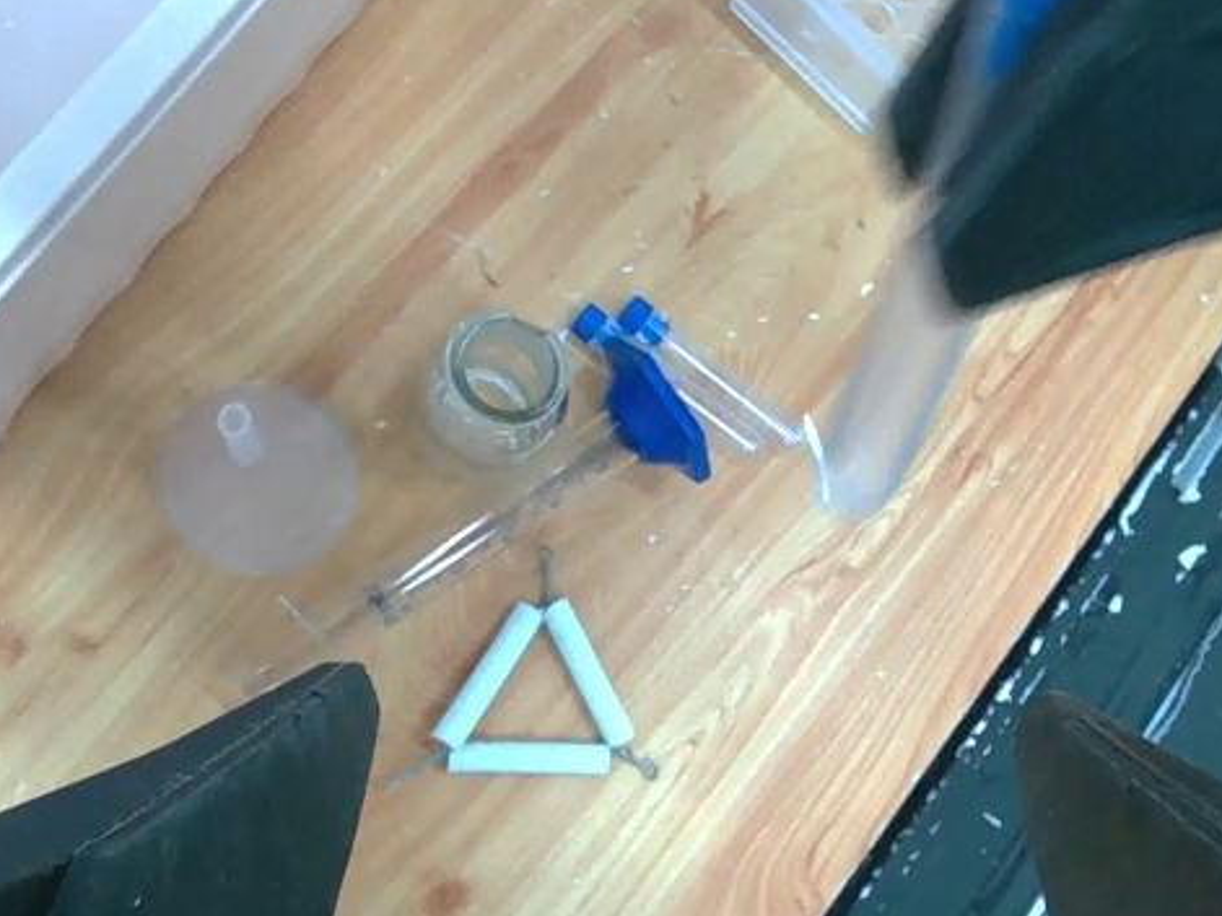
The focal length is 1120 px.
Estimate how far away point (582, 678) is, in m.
0.388
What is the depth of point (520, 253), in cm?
40.1
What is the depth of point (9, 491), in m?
0.347
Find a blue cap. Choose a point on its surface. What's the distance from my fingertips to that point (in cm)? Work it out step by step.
Where the fingertips would meet: pixel (688, 702), depth ≈ 14.9 cm
Blue cap: pixel (655, 421), depth ≈ 36.8 cm
Forward = object depth − fingertip depth = 36.8 − 14.9 = 21.9 cm
Right of the fingertips ≈ -1.2 cm
Down from the fingertips ≈ -6.4 cm
Total distance = √(forward² + right² + down²) = √(21.9² + (-1.2)² + (-6.4)²) = 22.8 cm
